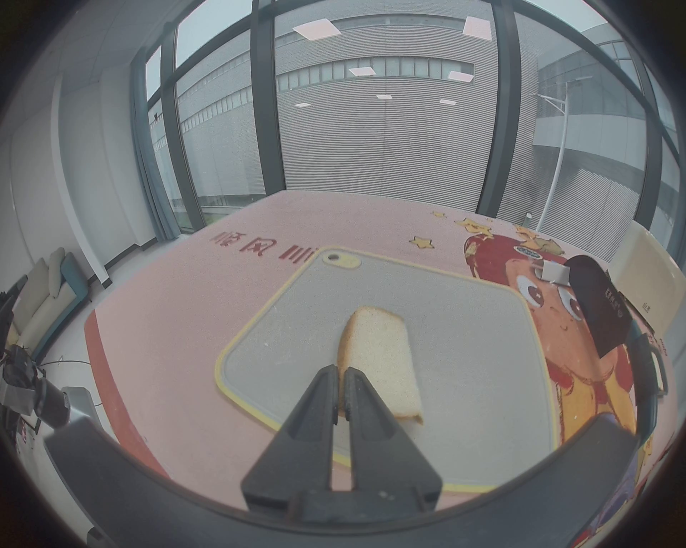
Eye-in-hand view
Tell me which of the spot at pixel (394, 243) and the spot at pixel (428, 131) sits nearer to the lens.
the spot at pixel (394, 243)

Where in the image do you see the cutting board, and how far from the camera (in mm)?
(472, 341), 130 mm

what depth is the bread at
111 mm

